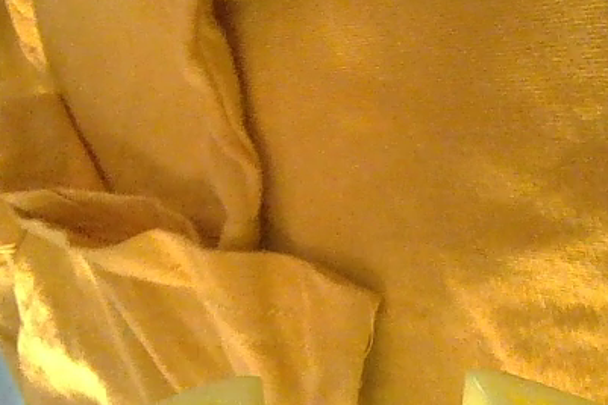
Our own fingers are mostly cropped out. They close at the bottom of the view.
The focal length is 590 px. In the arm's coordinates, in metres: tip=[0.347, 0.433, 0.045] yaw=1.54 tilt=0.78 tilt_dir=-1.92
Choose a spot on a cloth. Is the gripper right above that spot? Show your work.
Cloth: pixel (508, 50)
Where the gripper would land: (451, 343)
Error right in the picture ≈ 0.009 m
Error up in the picture ≈ 0.053 m
Picture right, in the arm's axes = (cos(yaw), sin(yaw)) = (cos(1.54), sin(1.54)) = (0.031, 1.000)
Picture up, in the arm's axes = (-sin(yaw), cos(yaw)) = (-1.000, 0.031)
Move = error right · picture right + error up · picture up = 0.009 · (0.031, 1.000) + 0.053 · (-1.000, 0.031) = (-0.053, 0.011) m
New position = tip + move = (0.347, 0.433) + (-0.053, 0.011) = (0.294, 0.444) m
Distance to move = √((-0.053)² + 0.011²) = 0.054 m
Lined up (within 0.02 m)? 0.054 ≥ 0.02, so no
